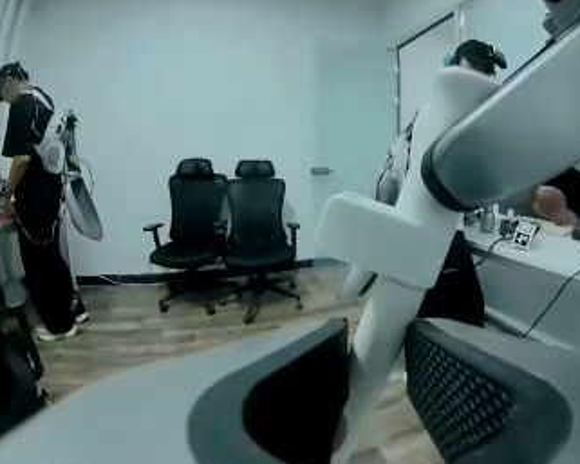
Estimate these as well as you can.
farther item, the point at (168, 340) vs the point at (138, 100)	the point at (138, 100)
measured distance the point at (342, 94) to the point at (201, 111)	1.4 m
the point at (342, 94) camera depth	2.5 m
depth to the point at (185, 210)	2.5 m
